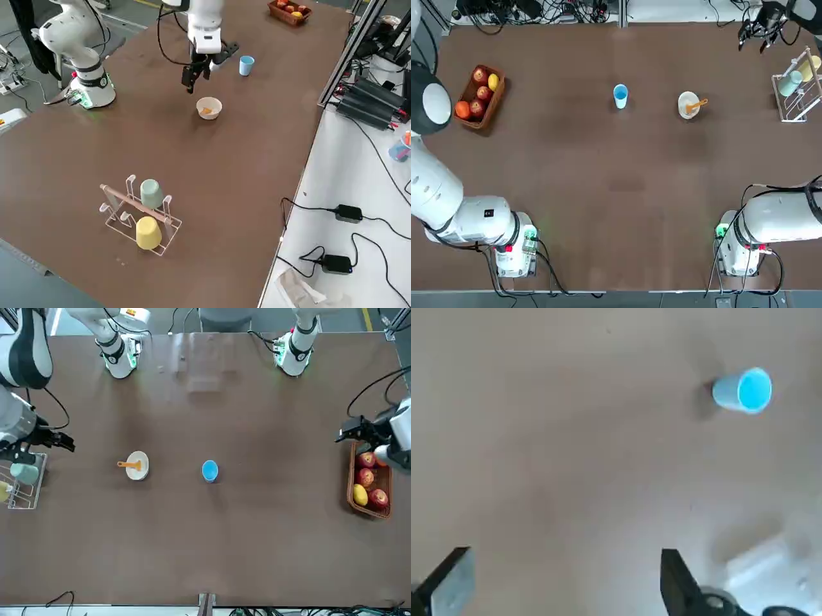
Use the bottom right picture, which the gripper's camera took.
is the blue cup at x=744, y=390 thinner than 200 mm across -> Yep
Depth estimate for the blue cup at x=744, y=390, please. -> 611 mm
